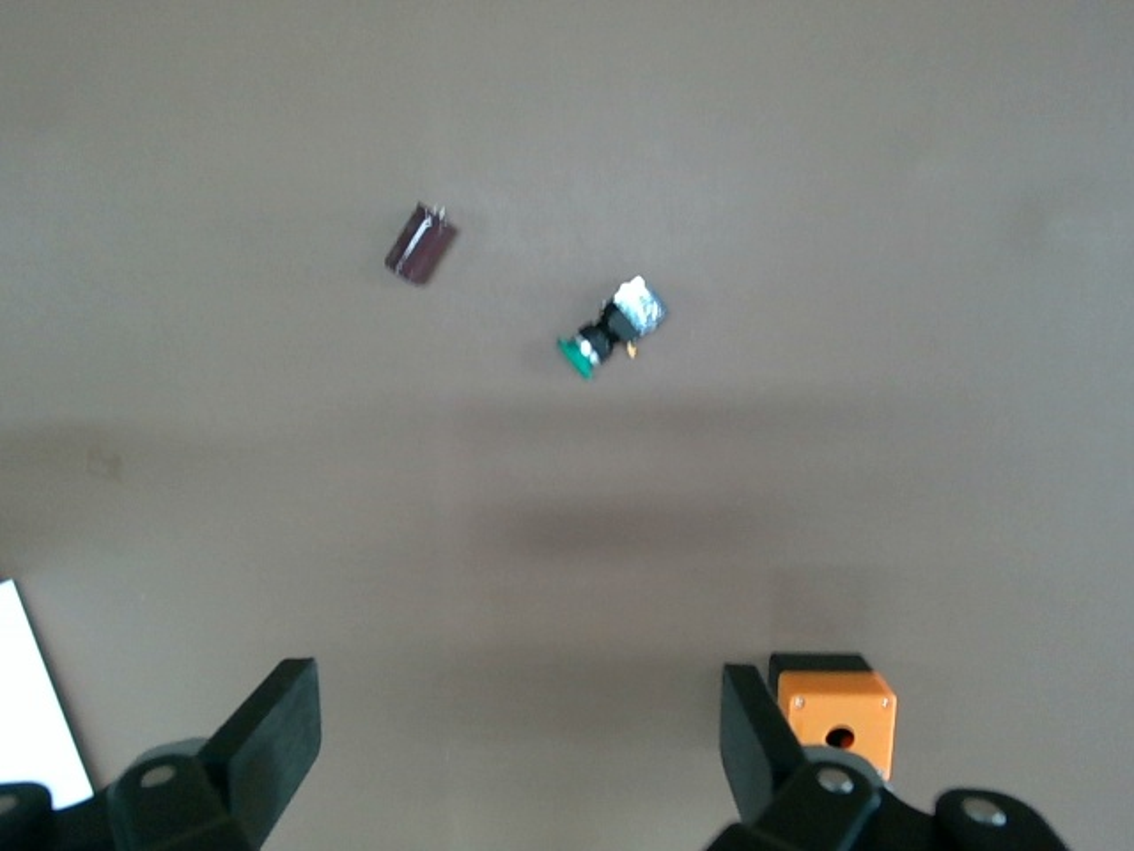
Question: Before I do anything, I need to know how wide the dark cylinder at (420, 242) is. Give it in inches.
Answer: 1.3 in

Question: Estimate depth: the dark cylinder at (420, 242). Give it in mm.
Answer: 487 mm

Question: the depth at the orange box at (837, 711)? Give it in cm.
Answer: 50.1 cm

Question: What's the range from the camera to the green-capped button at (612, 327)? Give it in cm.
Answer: 49.1 cm

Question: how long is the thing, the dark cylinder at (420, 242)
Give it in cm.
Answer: 5.9 cm

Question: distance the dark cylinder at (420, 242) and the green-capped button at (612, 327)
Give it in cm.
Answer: 14.9 cm

